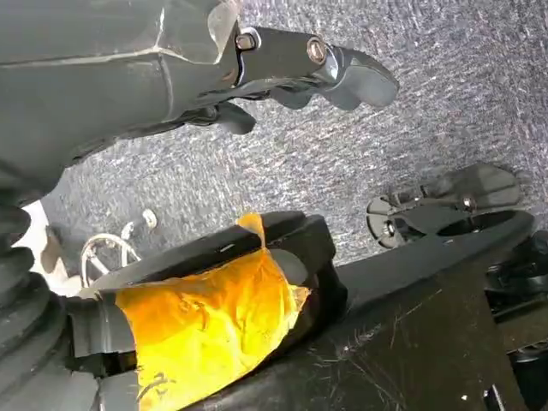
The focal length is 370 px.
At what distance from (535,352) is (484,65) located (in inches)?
18.76

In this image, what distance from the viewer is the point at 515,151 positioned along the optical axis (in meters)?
0.525

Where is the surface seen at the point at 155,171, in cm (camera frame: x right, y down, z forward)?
(-30.0, -8.6, 95.5)

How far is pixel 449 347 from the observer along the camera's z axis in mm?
146

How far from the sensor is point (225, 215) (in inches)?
34.14

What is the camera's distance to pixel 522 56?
0.496 m

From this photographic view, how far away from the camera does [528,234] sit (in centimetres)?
19.1

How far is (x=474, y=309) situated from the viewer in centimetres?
15.5

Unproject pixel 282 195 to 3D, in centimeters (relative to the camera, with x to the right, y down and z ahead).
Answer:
(1.8, -2.1, 77.2)

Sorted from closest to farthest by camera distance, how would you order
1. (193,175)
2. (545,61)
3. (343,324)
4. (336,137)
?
(343,324) < (545,61) < (336,137) < (193,175)

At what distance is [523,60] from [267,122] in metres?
0.450

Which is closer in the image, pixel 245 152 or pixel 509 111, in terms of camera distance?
pixel 509 111

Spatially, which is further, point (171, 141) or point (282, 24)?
point (171, 141)

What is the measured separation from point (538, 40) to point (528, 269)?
459mm

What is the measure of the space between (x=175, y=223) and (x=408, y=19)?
0.698 metres

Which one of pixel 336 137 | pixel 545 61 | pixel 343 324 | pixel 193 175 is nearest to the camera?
pixel 343 324

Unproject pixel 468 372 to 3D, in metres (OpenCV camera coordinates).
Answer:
(0.082, 0.070, 0.147)

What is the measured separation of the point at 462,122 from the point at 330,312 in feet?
1.731

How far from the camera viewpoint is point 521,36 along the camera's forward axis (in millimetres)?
492

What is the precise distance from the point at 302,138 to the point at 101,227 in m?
0.724

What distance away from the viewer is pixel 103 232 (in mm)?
1122

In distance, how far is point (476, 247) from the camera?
178 millimetres

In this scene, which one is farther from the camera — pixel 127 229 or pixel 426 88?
pixel 127 229
